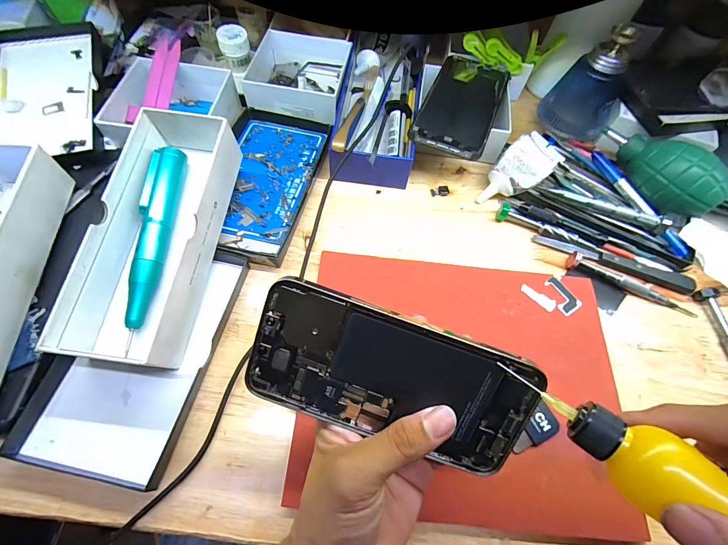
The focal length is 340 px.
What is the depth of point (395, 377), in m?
0.19
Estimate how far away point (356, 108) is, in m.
0.36
